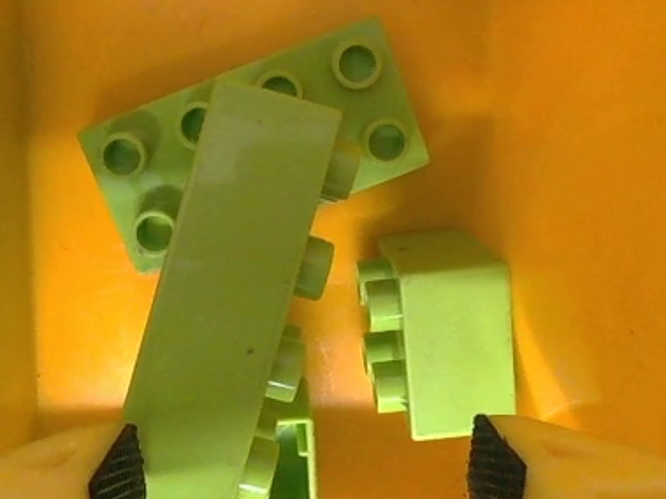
Operator: Which piece, left or right, would the green brick at pixel (220, 357) land in if the picture were sliced top to bottom at a point between the light green lego at pixel (436, 299) and the green brick at pixel (220, 357)? Answer in JSON.
Robot: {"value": "left"}
Operator: From the viewpoint of someone looking back toward the camera, is the light green lego at pixel (436, 299) left of the green brick at pixel (220, 357)? Answer in JSON.
Robot: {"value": "yes"}
